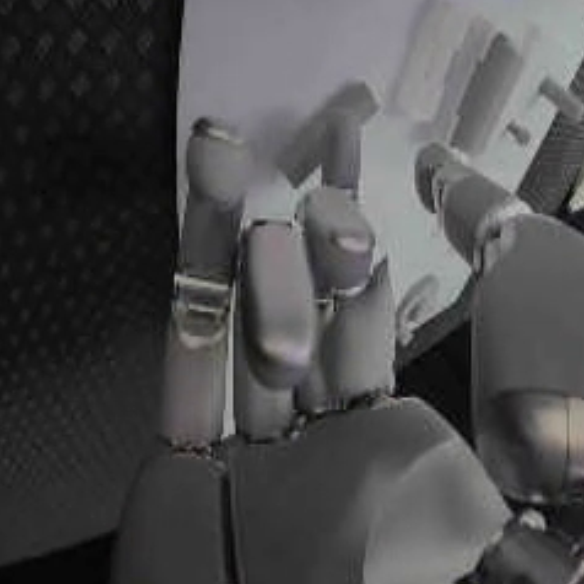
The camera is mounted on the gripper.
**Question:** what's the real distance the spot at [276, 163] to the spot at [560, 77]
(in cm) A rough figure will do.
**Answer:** ~29 centimetres

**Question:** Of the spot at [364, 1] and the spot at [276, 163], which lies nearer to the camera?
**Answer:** the spot at [364, 1]

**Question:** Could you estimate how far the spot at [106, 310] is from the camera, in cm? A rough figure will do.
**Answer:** ~17 centimetres

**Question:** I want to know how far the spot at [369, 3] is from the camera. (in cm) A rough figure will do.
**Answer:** ~11 centimetres

